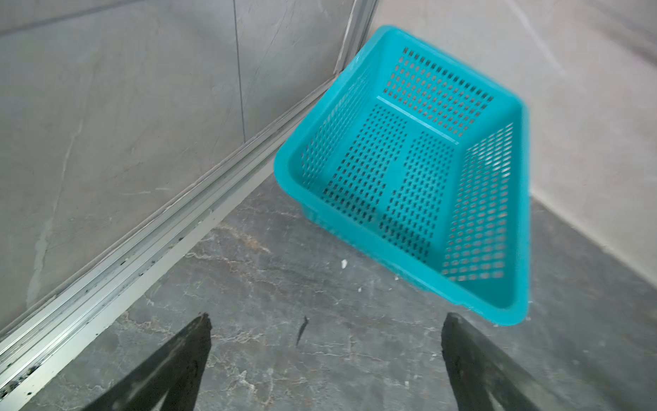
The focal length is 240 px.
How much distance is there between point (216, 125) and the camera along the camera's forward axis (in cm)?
31.8

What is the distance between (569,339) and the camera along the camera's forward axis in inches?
13.25

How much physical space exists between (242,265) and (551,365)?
1.345 ft

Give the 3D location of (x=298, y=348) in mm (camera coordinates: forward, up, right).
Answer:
(254, -141, -32)

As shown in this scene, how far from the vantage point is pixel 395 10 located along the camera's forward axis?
399 millimetres

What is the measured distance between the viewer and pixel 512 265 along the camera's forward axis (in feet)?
0.79

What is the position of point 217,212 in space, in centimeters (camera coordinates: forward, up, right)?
(30.3, -0.8, -14.3)

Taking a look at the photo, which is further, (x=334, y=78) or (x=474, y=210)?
(x=334, y=78)

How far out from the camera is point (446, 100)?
413 mm

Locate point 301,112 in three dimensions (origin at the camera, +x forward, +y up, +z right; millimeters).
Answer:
(440, 163, -51)

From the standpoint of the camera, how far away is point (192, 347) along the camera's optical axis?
0.274 feet

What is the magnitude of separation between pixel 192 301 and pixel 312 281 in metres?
0.13

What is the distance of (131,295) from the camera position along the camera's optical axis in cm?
24.7

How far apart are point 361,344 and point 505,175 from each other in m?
0.27

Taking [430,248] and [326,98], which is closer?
[326,98]

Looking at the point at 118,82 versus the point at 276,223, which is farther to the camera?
the point at 276,223

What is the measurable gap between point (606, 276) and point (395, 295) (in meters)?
0.39

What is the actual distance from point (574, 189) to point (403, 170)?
31.8 cm

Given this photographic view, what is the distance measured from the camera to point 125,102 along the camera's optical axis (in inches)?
8.21

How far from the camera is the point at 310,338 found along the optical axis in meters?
0.26

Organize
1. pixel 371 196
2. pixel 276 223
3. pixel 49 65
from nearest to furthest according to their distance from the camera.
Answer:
pixel 49 65 → pixel 276 223 → pixel 371 196

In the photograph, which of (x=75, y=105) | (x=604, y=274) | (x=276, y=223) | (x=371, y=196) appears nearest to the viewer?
(x=75, y=105)

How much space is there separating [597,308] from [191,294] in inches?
22.54
